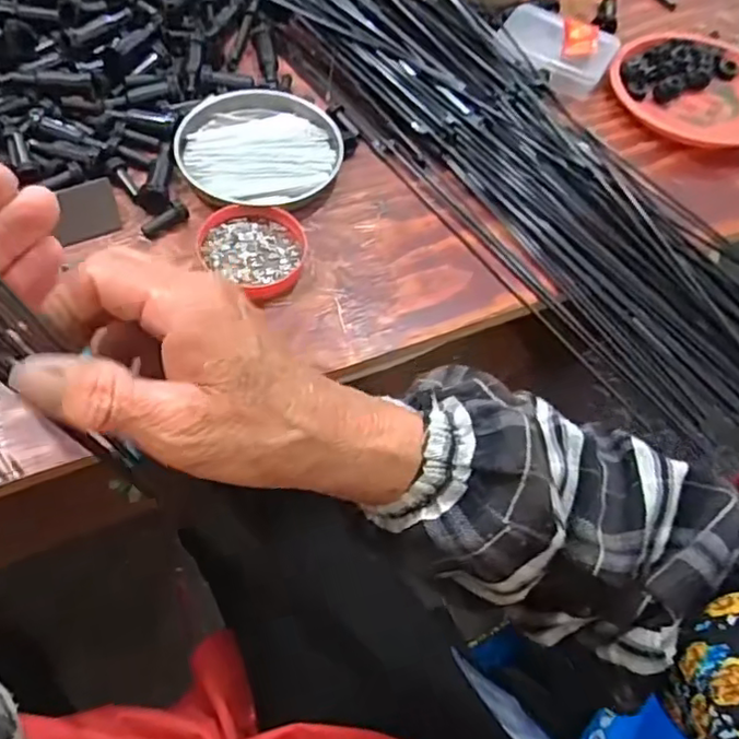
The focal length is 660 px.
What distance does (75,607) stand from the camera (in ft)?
2.36

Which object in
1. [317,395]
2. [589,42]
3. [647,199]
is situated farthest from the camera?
[589,42]

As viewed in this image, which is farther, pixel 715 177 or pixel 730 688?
pixel 715 177

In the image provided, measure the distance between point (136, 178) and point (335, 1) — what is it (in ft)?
0.90

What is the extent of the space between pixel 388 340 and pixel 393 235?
0.10m

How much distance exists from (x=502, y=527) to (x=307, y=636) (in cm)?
35.0

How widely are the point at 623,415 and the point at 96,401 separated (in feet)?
1.26

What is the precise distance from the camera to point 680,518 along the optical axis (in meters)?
0.30

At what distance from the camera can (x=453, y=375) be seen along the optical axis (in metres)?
0.32

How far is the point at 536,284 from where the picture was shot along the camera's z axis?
0.53 m

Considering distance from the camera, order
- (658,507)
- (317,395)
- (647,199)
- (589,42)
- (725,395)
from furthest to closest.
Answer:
(589,42), (647,199), (725,395), (658,507), (317,395)

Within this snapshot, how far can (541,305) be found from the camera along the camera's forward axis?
1.686ft

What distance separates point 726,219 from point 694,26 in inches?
11.12

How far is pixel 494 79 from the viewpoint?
60.9 cm

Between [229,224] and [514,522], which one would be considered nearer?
[514,522]

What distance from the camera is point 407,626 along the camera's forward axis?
0.54m

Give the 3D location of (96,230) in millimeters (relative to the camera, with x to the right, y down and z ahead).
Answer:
(-211, -108, 497)

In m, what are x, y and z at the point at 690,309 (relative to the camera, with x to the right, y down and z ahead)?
(0.233, -0.043, 0.521)

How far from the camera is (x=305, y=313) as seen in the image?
480 millimetres

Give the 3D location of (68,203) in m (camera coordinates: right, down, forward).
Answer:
(-0.229, -0.126, 0.485)

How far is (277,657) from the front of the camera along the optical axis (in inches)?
21.37

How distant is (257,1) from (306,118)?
0.492ft
